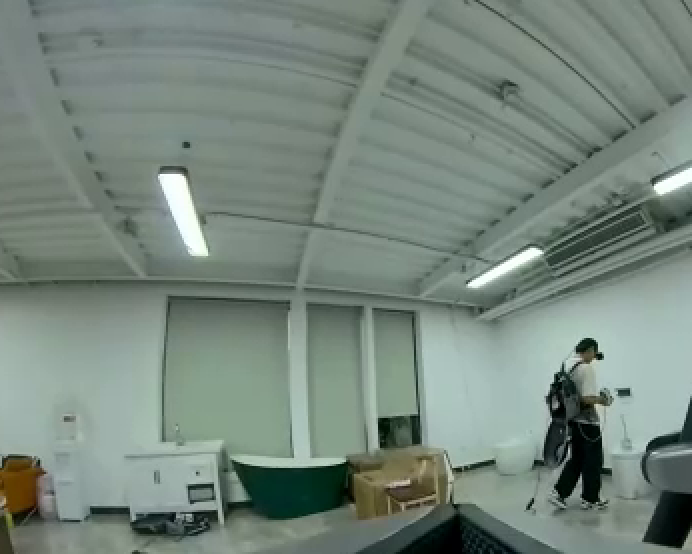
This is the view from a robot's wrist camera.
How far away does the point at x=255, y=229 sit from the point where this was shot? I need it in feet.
The point at x=255, y=229 sits about 10.9ft away.

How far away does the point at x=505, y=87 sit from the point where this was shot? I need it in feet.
The point at x=505, y=87 sits about 5.2ft away.

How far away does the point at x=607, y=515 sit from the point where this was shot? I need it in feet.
The point at x=607, y=515 sits about 4.5ft away.

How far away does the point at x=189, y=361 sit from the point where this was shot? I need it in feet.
The point at x=189, y=361 sits about 12.4ft away.

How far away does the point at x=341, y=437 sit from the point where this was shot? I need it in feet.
The point at x=341, y=437 sits about 12.4ft away.

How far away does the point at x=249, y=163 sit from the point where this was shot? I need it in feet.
The point at x=249, y=163 sits about 8.0ft away.

